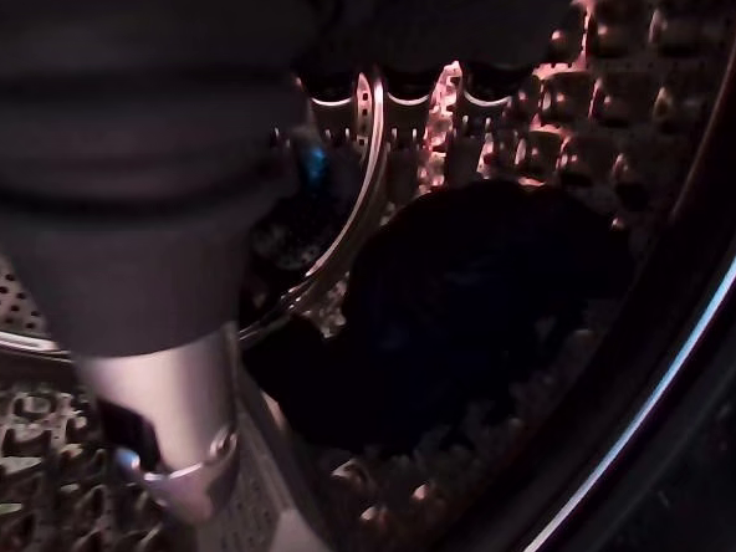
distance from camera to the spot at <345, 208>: 508 mm
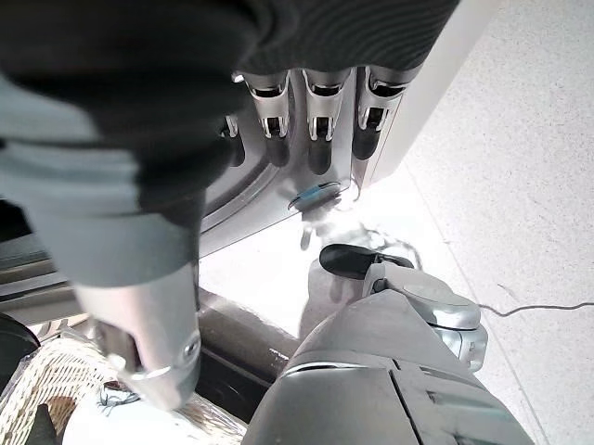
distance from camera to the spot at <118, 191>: 58 mm
